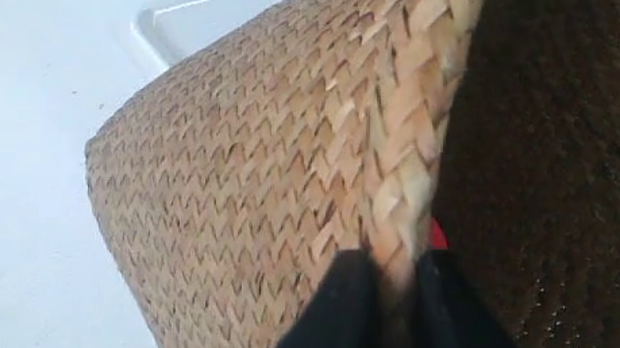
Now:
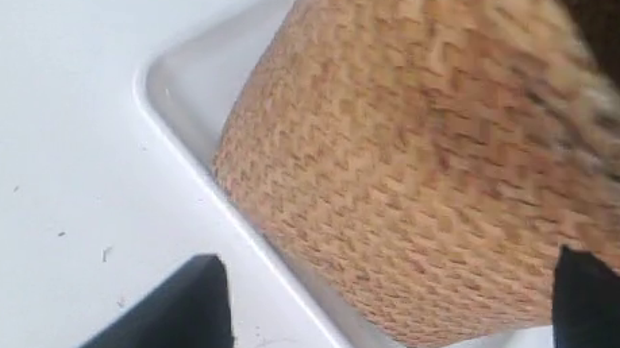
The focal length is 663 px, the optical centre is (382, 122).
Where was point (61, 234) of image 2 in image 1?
[73, 100]
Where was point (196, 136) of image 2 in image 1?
[167, 59]
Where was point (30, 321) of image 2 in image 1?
[47, 141]
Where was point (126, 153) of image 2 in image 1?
[120, 63]
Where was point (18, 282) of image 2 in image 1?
[42, 120]
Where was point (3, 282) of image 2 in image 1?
[33, 118]
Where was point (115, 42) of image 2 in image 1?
[120, 5]
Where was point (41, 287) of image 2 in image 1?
[56, 125]
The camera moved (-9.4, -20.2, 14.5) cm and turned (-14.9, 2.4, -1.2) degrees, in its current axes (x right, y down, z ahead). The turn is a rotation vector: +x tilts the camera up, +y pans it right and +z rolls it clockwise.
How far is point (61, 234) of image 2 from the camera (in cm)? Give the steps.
In image 1: (73, 100)
Lens distortion: small
Without the rotation = (73, 100) rotated by (14.9, -2.4, 1.2) degrees = (26, -88)
Parallax in y = -88 - 234 = -322 px
Pixels from centre = -88 - 122 = -210 px
Depth = (focal length * move down - pixels from centre * move ahead) / parallax = (663 * (-20.2) - (-210) * 14.5) / (-322) = (-13392.6 - (-3045)) / (-322) = -10347.6 / (-322) = 32.1 cm
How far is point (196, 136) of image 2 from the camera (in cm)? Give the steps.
In image 1: (167, 59)
Lens distortion: small
Without the rotation = (167, 59) rotated by (14.9, -2.4, 1.2) degrees = (124, -131)
Parallax in y = -131 - 136 = -267 px
Pixels from centre = -131 - 122 = -253 px
Depth = (focal length * move down - pixels from centre * move ahead) / parallax = (663 * (-20.2) - (-253) * 14.5) / (-267) = (-13392.6 - (-3668.5)) / (-267) = -9724.1 / (-267) = 36.4 cm
